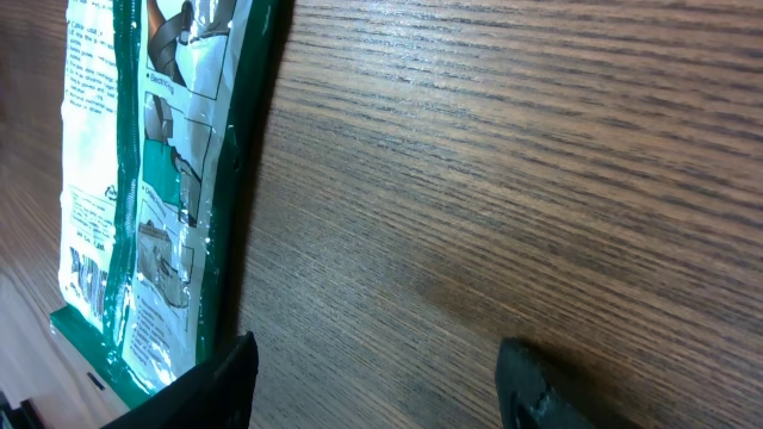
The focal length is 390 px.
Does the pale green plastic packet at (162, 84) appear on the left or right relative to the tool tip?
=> That's left.
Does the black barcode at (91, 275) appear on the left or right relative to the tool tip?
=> That's left.
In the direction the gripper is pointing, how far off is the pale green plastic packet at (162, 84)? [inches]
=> Approximately 3.0 inches.
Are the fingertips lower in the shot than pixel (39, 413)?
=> No.
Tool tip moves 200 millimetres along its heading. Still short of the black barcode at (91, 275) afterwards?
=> No
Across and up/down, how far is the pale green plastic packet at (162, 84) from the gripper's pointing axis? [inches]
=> Move the gripper 3.2 inches left and 2.2 inches up.
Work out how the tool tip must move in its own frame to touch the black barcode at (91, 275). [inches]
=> In the end effector's own frame, reaching the black barcode at (91, 275) takes a move of 6.1 inches left, 1.8 inches down and 4.0 inches forward.
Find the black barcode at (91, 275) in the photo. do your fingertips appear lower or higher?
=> In the photo, the fingertips appear lower than the black barcode at (91, 275).
